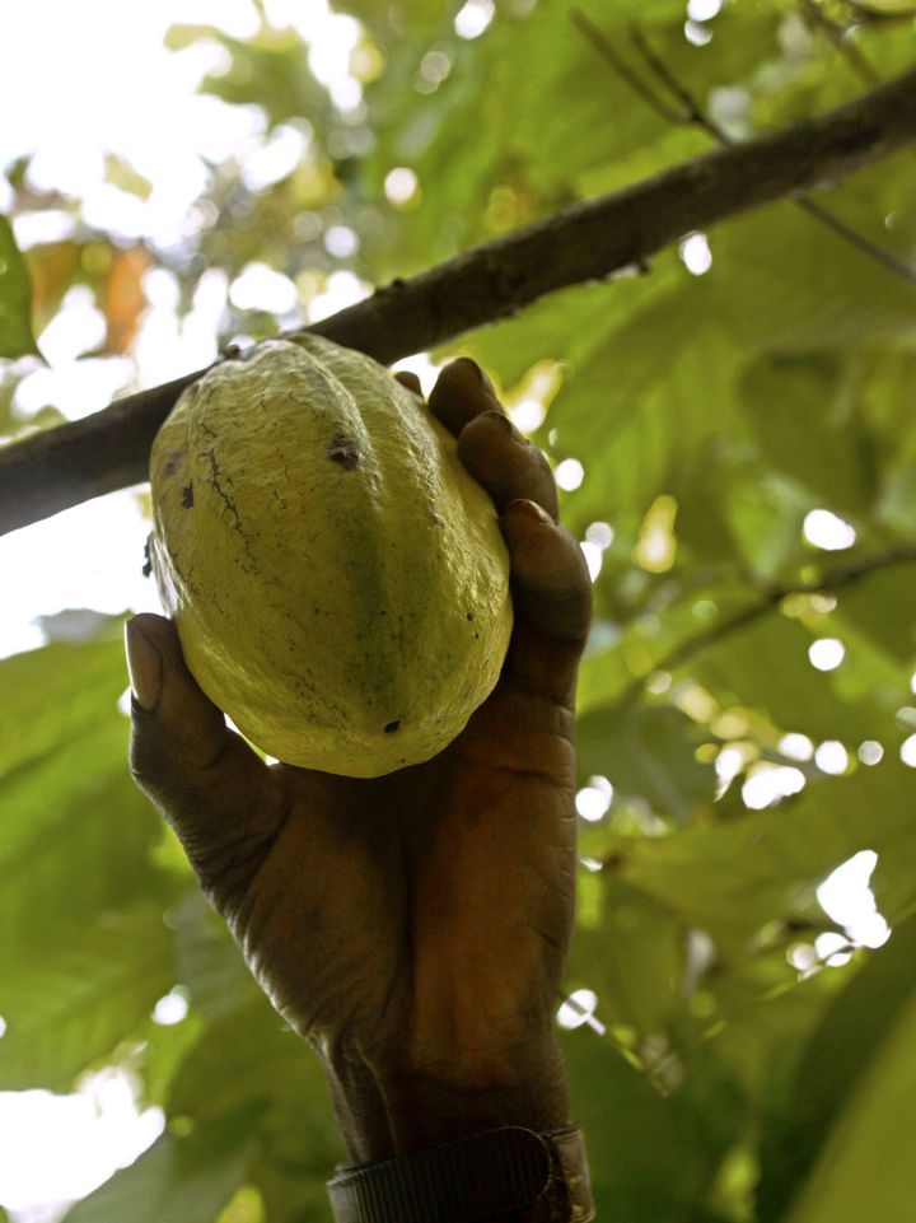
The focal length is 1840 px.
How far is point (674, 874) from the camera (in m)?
0.607
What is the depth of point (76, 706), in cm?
66.1
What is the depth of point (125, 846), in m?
0.667
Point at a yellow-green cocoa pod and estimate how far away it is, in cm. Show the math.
Pixel: (326, 558)
Opposite edges: (246, 359), (414, 764)
Size in the image = sqrt((414 - 246)**2 + (764 - 359)**2) = 438 px
Physical size ~ 11.5 cm
Depth = focal length * physical size / size in the image = 1840 * 11.5 / 438 = 48.3 cm
